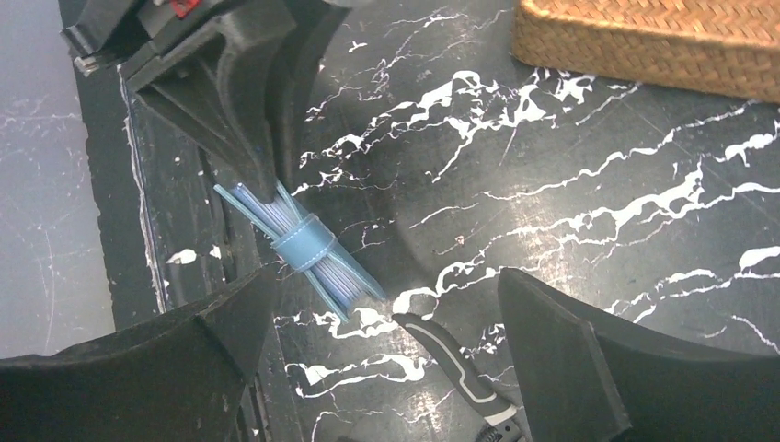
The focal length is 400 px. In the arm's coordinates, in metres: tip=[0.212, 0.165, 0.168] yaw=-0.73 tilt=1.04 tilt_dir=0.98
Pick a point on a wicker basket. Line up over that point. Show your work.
Wicker basket: at (700, 45)
Where the gripper would land: (423, 278)
Offset right in the picture ≈ 0.168 m
Offset up in the picture ≈ 0.127 m
Picture right, in the arm's axes = (cos(yaw), sin(yaw)) = (cos(-0.73), sin(-0.73)) = (0.745, -0.667)
Picture up, in the arm's axes = (-sin(yaw), cos(yaw)) = (0.667, 0.745)
Move = offset right * picture right + offset up * picture up = 0.168 * (0.745, -0.667) + 0.127 * (0.667, 0.745) = (0.210, -0.017) m
Goal = tip + move = (0.212, 0.165) + (0.210, -0.017) = (0.422, 0.148) m
Length of the move = sqrt(0.210^2 + (-0.017)^2) = 0.211 m
Lined up already (within 0.02 m)? 0.211 >= 0.02, so no
